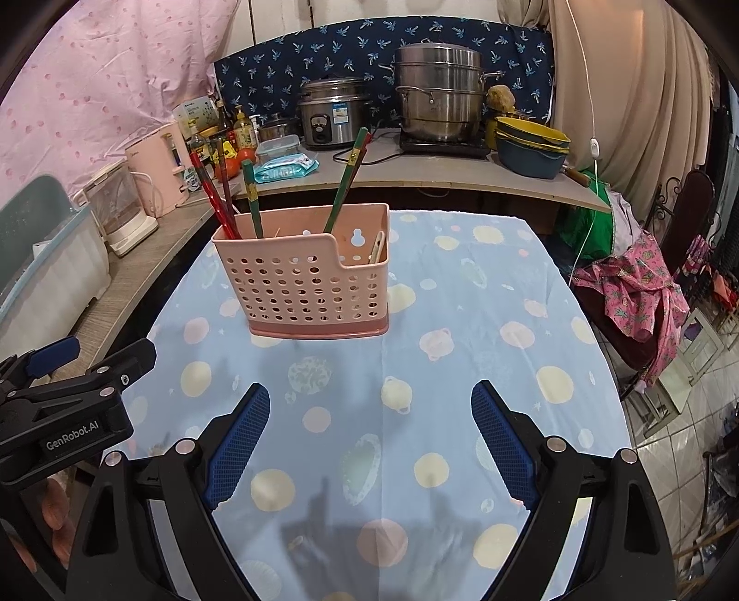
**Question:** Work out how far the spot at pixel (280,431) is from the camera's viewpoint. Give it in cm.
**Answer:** Around 27.3 cm.

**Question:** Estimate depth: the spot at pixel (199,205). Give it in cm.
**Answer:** Around 60.5 cm.

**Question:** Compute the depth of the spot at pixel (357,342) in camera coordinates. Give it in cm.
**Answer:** Around 34.7 cm.

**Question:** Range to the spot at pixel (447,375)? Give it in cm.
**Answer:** Around 30.7 cm.

